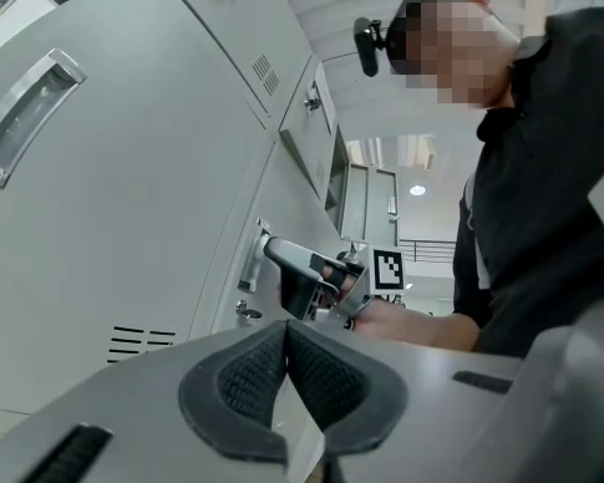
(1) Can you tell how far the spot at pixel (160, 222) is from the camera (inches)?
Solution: Approximately 6.0 in.
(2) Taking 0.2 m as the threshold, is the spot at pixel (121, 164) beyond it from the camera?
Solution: no
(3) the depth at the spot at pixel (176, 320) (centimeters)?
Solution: Looks like 17.2 cm.
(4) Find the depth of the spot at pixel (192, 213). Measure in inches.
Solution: 7.4 in or so.
